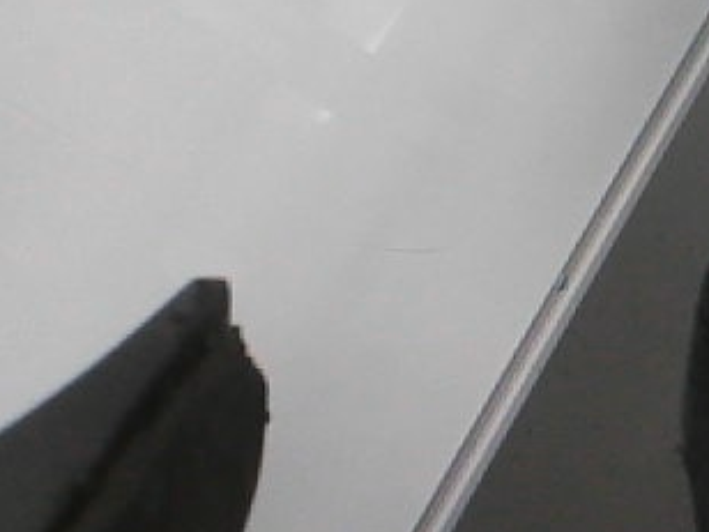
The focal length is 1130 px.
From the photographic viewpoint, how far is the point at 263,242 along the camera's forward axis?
0.36m

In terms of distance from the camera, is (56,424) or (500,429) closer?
(56,424)

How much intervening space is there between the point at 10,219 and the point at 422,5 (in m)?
0.14

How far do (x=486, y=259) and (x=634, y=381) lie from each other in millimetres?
737

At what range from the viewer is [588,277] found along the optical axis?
17.61 inches

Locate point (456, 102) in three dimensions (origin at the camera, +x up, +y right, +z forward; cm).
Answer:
(5.5, 3.5, 38.3)

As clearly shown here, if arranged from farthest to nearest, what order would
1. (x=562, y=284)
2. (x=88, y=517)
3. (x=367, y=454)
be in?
(x=562, y=284)
(x=367, y=454)
(x=88, y=517)

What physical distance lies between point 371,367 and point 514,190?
0.08 meters

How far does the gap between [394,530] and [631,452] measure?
2.352ft

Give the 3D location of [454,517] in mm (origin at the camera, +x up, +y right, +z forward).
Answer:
(-93, 39, 443)

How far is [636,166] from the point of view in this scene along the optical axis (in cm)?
44.3

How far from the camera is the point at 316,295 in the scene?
1.233ft

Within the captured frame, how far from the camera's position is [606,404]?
111.2 cm

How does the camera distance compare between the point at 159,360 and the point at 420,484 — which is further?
the point at 420,484

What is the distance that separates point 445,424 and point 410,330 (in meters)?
0.05

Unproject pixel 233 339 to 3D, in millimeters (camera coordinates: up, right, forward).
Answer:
(-7, -11, 112)

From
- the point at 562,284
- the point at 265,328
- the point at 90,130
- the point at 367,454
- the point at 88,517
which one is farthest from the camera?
the point at 562,284

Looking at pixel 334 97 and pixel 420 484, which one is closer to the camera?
pixel 334 97

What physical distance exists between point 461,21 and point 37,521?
1.037 ft

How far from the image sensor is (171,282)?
0.34 m

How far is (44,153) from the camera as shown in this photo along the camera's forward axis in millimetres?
308

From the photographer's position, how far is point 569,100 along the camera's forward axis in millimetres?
414

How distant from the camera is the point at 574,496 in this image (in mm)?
1108
